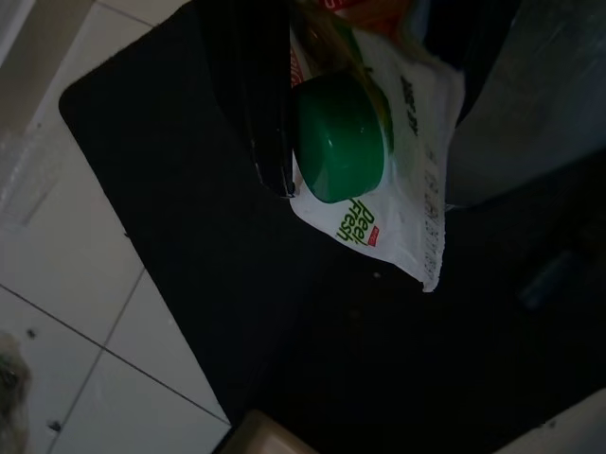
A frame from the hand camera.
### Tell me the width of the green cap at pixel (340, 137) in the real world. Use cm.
Around 2.0 cm

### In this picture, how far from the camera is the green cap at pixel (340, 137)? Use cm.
Around 7.2 cm

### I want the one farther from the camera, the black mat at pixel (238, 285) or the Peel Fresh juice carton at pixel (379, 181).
The black mat

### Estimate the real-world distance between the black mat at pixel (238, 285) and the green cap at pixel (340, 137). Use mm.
Around 628 mm

